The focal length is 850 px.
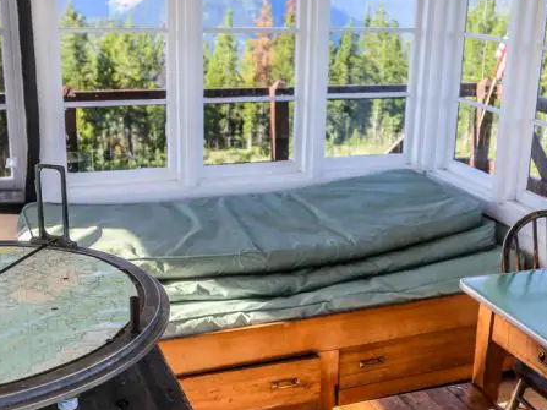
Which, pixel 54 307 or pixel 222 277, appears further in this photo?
pixel 222 277

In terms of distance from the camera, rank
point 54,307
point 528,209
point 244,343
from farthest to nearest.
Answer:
point 528,209 > point 244,343 > point 54,307

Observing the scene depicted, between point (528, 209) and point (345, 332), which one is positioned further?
point (528, 209)

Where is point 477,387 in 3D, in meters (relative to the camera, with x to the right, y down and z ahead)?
(0.65, 0.58, 2.66)

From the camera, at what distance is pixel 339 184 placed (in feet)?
14.5

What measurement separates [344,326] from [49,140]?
1663 millimetres

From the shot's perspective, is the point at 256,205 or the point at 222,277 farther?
the point at 256,205

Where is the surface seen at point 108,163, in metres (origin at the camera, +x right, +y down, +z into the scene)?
(-0.80, -0.20, 4.20)

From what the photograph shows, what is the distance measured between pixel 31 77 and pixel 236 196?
111 centimetres

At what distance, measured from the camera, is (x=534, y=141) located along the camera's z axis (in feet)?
13.1

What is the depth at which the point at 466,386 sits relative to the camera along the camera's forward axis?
8.81ft

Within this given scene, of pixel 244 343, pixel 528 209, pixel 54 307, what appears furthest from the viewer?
pixel 528 209

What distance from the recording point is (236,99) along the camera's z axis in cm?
435

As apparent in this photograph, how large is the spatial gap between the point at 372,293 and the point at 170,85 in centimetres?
152

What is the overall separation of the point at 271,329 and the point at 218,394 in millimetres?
310

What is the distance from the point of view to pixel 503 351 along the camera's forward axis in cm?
267

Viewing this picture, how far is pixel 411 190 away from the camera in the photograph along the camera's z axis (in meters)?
4.30

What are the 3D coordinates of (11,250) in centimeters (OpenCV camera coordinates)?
(-69, 12, 230)

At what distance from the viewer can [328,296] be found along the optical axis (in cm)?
335

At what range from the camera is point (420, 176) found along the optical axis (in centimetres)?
453

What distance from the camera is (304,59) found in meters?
4.42

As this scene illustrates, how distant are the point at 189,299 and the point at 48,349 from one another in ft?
5.12

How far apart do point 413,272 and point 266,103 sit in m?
1.30
